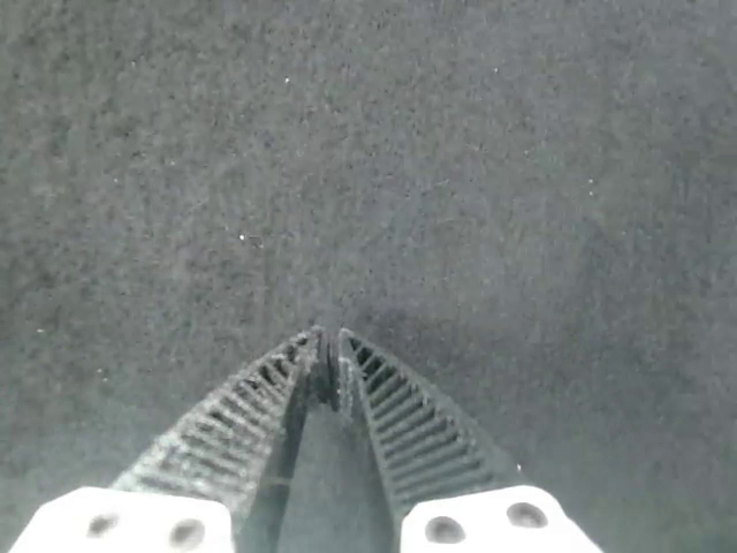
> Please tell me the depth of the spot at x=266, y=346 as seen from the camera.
Approx. 142 millimeters.
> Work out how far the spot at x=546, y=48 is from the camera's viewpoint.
Approx. 152 millimeters.
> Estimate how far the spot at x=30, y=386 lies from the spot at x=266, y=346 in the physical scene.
Approx. 62 millimeters.
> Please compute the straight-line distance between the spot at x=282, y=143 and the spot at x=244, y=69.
Approx. 24 millimeters.
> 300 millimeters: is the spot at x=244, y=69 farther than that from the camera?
No.
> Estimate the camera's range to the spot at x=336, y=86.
Approx. 149 millimeters.
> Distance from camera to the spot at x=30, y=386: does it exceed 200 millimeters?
No.
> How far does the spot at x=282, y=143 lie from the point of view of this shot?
Approx. 147 millimeters.
